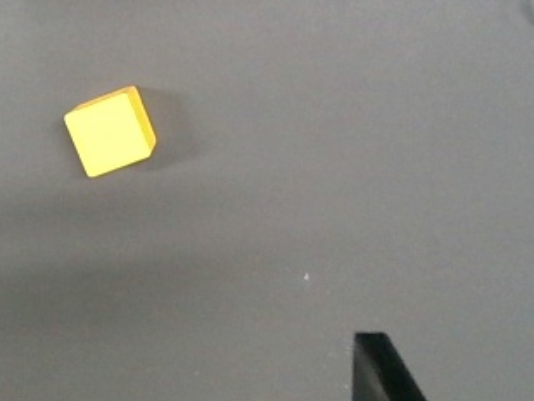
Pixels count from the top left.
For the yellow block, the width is 5.7 cm.
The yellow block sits 48.9 cm from the camera.
